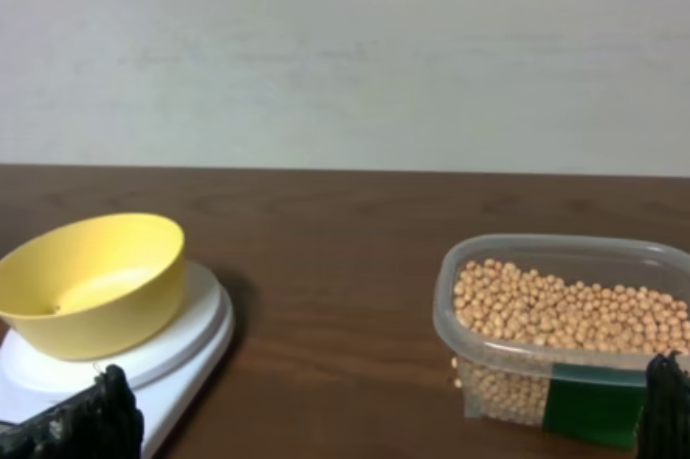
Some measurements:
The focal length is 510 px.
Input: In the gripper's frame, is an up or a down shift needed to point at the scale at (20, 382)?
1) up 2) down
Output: 2) down
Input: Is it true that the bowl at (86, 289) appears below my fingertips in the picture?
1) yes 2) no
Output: 2) no
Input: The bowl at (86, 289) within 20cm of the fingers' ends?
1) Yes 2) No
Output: 2) No
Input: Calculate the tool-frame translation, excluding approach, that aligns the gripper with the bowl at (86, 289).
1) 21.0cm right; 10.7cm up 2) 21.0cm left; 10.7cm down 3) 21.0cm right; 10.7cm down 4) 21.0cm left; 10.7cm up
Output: 2) 21.0cm left; 10.7cm down
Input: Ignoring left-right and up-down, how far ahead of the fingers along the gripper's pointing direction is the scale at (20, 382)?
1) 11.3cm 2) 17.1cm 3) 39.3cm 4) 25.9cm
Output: 2) 17.1cm
